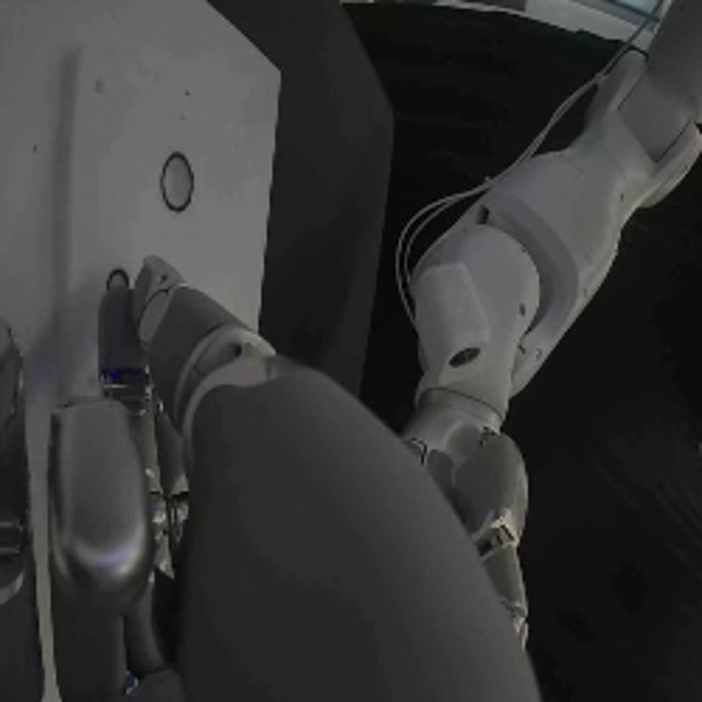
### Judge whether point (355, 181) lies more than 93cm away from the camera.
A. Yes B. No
B

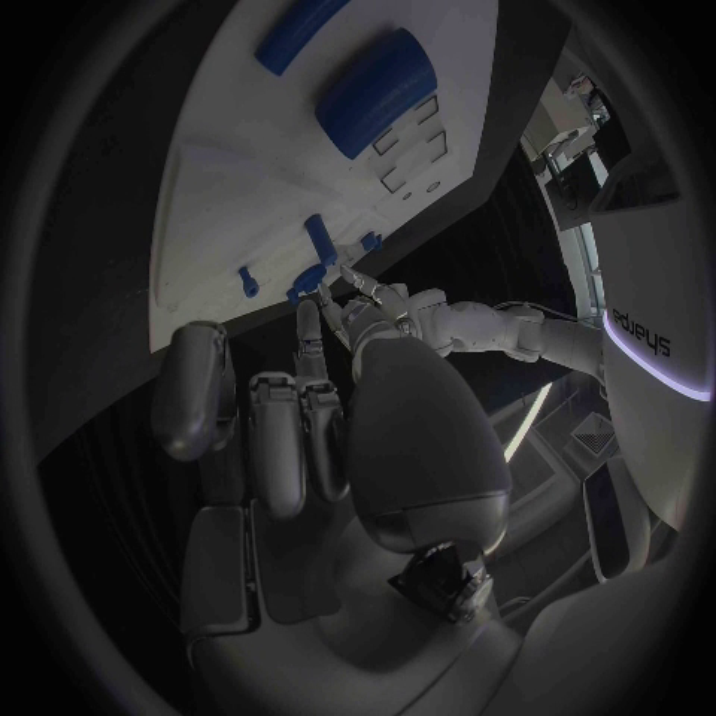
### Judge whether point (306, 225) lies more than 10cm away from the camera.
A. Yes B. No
A

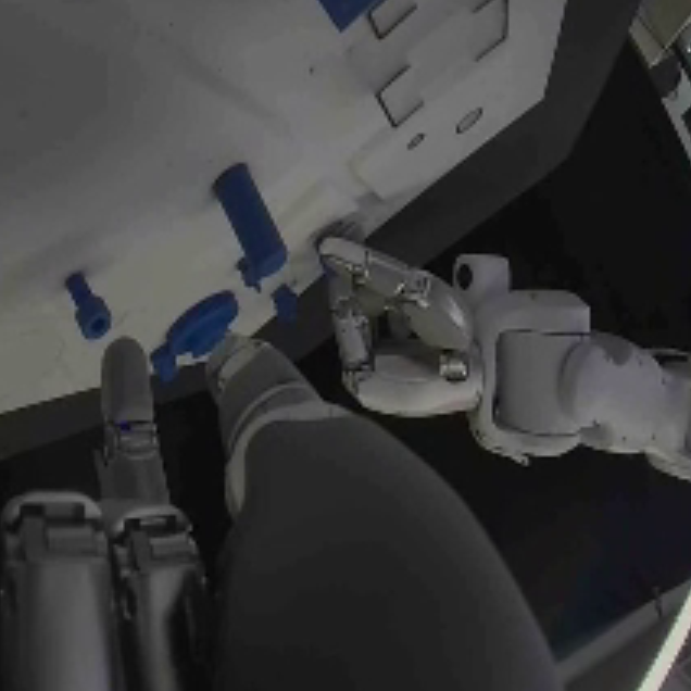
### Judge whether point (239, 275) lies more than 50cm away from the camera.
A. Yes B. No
B

